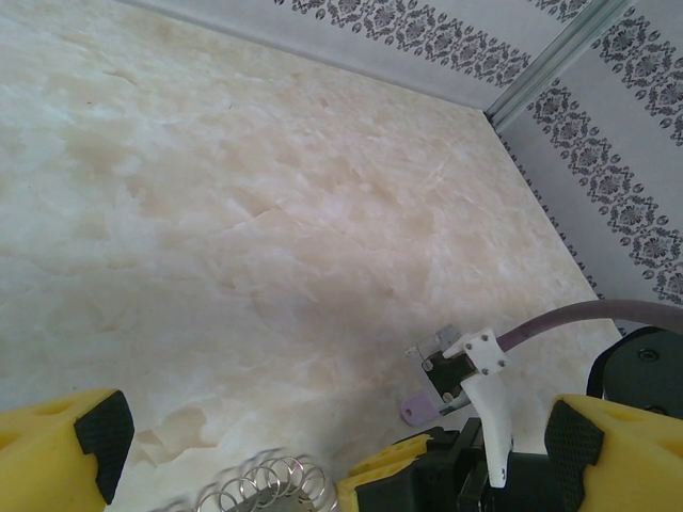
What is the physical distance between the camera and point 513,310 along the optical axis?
0.476m

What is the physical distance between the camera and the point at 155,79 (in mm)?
390

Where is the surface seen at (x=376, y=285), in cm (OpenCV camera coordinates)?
(3.9, 2.4, 39.0)

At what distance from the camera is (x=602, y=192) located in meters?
0.673

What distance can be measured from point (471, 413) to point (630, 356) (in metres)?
0.225

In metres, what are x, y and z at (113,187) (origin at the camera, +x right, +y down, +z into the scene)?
(-0.164, -0.054, 0.310)

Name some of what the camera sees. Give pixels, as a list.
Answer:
- rings (261, 485)

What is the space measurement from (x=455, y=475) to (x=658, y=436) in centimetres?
15.9

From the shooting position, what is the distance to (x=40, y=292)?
0.248 meters

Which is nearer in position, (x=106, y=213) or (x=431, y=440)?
(x=431, y=440)

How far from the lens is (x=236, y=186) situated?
0.370 m

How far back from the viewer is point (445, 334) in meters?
0.231

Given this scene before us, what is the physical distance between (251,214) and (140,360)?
153mm

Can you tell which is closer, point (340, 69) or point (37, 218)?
point (37, 218)

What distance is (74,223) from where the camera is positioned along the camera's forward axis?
281 millimetres

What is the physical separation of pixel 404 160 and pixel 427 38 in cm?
23.2

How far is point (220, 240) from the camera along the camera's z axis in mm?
332

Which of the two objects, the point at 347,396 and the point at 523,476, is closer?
the point at 523,476
